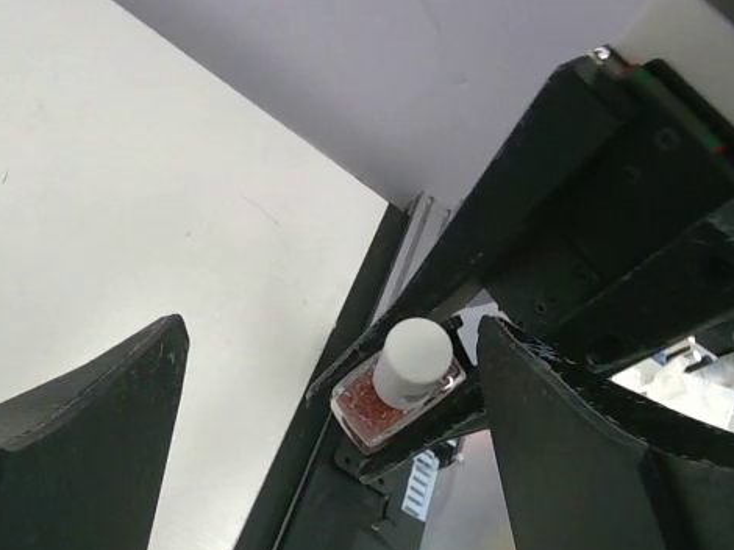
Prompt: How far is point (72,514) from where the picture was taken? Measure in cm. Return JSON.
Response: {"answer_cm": 8.8}

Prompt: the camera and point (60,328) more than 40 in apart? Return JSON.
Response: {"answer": false}

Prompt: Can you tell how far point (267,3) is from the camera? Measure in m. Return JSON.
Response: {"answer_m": 0.706}

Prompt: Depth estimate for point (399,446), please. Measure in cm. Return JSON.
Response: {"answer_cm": 17.9}

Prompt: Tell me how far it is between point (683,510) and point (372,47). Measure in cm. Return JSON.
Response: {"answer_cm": 71.0}

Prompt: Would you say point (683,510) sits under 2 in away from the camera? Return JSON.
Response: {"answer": false}

